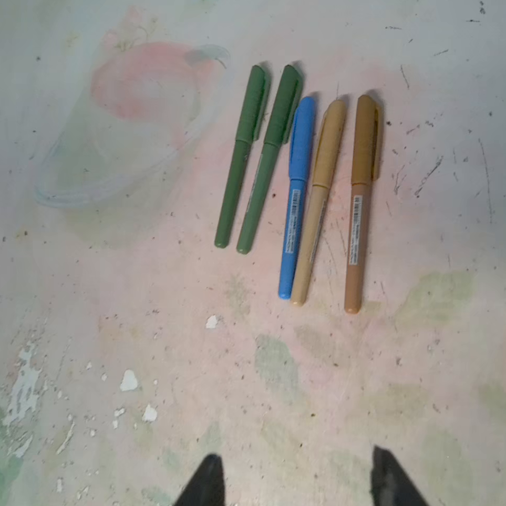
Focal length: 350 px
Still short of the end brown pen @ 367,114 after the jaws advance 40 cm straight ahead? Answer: No
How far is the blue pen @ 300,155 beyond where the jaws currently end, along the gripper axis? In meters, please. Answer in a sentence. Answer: Projected onto the approach axis, the distance from the fingertips to the blue pen @ 300,155 comes to 0.204 m.
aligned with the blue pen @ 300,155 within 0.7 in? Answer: No
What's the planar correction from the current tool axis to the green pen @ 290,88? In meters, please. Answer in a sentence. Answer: To line the gripper up with the green pen @ 290,88 in its own frame, it should move 0.001 m to the right and 0.081 m up.
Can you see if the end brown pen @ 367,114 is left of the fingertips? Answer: No
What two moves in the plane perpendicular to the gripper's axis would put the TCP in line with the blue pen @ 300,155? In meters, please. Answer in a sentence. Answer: To center the blue pen @ 300,155 on the tool axis, the gripper moves 0.009 m to the right and 0.039 m up.
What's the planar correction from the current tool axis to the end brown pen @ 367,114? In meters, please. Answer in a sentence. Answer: Aligning the claw with the end brown pen @ 367,114 in the gripper's own frame takes 0.053 m to the right and 0.067 m up.
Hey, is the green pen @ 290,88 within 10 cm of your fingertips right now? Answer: No
